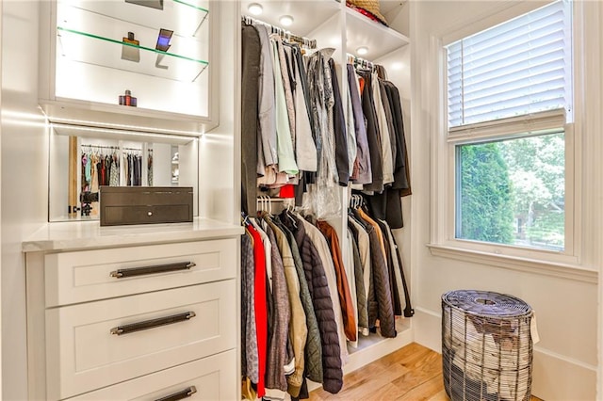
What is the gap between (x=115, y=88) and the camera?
4.81 ft

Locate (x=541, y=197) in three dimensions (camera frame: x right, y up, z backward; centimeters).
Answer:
(123, 2, -156)

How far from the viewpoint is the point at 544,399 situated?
1.47 m

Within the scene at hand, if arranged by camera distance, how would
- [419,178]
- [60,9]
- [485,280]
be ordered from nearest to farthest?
1. [60,9]
2. [485,280]
3. [419,178]

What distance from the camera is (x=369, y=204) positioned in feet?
6.86

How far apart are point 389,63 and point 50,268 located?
220cm

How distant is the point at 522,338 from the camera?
1.30 m

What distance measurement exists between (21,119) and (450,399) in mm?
1986

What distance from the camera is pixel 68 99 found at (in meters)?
1.06

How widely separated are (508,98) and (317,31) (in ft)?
3.74

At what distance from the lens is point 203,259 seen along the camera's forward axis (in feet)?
3.64

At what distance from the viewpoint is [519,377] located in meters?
1.31

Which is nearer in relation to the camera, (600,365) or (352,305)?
(600,365)

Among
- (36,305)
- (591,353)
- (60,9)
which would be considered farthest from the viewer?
(591,353)

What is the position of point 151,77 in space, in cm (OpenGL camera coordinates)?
(-75, 61, -150)

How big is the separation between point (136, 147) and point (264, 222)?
759mm

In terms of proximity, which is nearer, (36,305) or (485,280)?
(36,305)

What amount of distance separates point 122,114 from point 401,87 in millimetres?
1721

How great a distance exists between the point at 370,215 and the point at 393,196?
199 millimetres

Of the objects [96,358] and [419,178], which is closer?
[96,358]

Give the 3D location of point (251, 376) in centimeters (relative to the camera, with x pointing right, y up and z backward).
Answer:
(-20, -70, -120)

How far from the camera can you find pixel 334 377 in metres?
1.30

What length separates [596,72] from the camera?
131cm
